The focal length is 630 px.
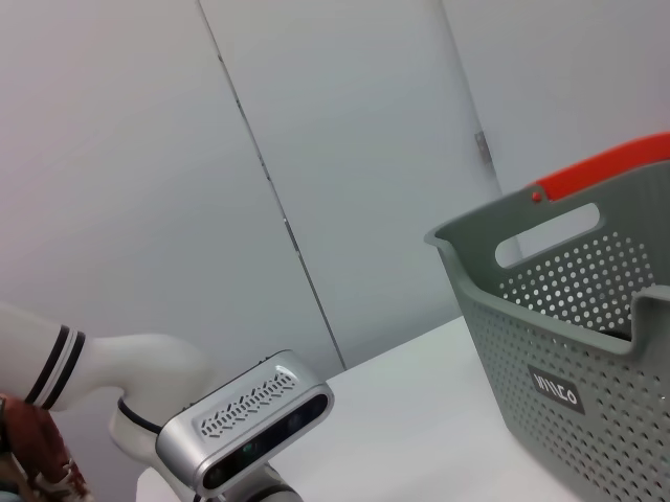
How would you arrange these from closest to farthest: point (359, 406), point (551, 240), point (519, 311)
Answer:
point (519, 311) → point (359, 406) → point (551, 240)

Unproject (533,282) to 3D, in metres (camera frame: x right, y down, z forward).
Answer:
(0.182, 0.028, 0.605)

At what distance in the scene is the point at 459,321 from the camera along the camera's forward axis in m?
0.889

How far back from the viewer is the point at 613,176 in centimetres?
60.6

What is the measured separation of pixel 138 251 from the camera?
0.868 metres

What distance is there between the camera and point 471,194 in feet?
3.031

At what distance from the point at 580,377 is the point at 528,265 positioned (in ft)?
0.761

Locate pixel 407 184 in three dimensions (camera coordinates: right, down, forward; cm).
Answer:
(9.5, -9.9, 90.8)

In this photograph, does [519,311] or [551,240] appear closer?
[519,311]

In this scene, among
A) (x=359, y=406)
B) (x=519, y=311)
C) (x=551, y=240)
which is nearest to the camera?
(x=519, y=311)

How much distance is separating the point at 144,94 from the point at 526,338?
1.996ft

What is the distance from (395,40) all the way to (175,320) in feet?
1.613

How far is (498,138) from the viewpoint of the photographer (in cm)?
86.6

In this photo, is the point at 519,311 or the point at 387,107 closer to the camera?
the point at 519,311

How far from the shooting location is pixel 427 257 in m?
0.936

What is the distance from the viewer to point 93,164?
2.738 ft

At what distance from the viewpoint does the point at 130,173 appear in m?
0.845

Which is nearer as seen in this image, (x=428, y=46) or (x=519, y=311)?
(x=519, y=311)

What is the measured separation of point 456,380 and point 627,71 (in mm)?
367

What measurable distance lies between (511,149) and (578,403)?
0.517 metres

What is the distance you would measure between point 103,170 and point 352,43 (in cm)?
37.1

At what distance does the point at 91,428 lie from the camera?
0.909 m

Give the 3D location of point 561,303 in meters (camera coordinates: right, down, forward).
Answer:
(0.211, 0.048, 0.614)
